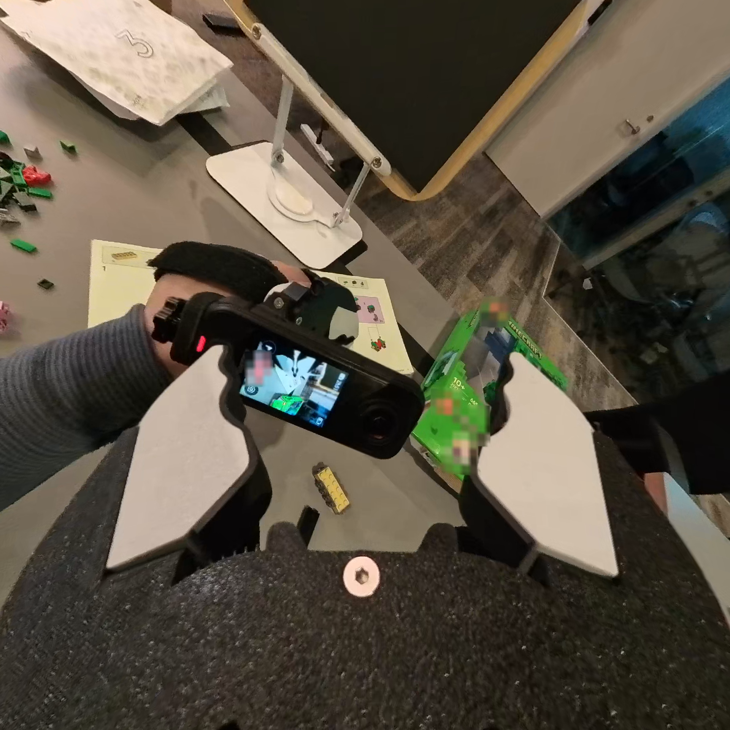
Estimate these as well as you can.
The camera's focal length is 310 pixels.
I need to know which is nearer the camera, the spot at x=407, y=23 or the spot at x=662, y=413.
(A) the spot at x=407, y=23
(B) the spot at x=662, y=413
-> (A)
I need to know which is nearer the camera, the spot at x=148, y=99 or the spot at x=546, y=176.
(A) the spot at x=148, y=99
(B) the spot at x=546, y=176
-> (A)
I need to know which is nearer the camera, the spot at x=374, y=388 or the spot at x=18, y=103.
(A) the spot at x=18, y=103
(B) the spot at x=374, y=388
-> (B)
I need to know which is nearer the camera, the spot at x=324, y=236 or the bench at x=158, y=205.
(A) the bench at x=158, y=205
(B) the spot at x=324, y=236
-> (A)
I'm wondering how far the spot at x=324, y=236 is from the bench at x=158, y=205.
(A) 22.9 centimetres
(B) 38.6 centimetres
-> (A)
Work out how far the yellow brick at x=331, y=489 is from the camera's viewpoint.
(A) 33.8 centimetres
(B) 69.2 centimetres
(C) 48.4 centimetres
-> (A)
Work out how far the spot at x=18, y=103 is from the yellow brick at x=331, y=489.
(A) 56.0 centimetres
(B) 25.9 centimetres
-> (A)
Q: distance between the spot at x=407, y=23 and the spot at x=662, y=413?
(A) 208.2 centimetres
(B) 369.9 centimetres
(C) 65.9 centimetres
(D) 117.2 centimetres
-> (D)
